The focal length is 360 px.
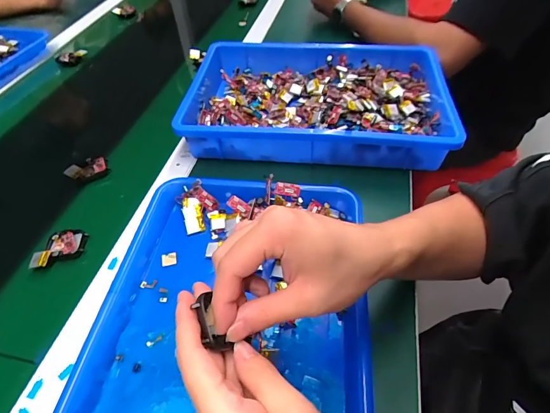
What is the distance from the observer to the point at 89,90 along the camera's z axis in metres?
1.344

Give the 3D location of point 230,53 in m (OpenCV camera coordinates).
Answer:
(-0.076, -0.259, 0.604)

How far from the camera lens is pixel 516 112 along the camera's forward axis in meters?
0.791

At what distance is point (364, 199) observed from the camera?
1.696ft

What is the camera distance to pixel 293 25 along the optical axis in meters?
0.867

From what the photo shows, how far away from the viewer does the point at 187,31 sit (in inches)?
52.77

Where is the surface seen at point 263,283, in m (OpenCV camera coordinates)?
(-0.008, 0.055, 0.254)

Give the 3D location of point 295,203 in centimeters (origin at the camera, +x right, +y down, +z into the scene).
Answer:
(2.5, -0.4, 43.2)

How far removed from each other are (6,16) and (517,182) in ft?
3.777

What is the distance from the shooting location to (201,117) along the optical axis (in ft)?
1.626

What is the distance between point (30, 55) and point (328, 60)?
0.609m

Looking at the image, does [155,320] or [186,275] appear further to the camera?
[186,275]

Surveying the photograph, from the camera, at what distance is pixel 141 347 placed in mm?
334

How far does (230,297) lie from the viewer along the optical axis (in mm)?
220

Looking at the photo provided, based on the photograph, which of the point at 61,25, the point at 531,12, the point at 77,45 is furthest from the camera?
the point at 77,45

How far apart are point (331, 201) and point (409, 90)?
239 mm

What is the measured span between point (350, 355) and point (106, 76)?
4.595 feet

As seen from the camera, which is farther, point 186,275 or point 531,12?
point 531,12

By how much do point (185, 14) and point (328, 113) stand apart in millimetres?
1011

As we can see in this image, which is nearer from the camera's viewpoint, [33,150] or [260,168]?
[260,168]

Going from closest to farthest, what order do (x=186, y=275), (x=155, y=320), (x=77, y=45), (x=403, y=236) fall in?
(x=403, y=236), (x=155, y=320), (x=186, y=275), (x=77, y=45)

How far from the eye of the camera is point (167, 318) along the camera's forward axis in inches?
13.91

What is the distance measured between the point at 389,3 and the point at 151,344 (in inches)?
38.40
